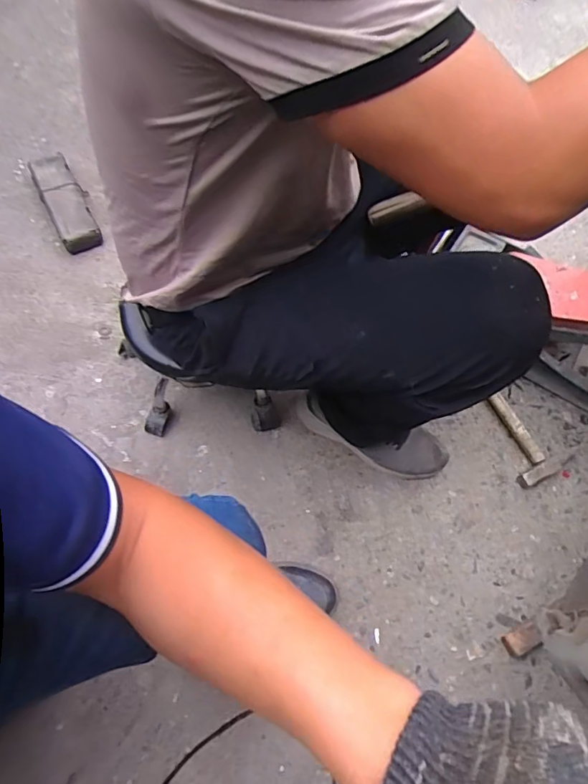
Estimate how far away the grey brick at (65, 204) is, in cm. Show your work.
Edges: (44, 157), (89, 250)
True size ≈ 21.0 cm
Apparent size = √((89 - 44)² + (250 - 157)²) = 103 px
Focal length ≈ 500 px
Distance from the camera = focal length · true size / apparent size = 500 · 21.0 / 103 = 101.9 cm
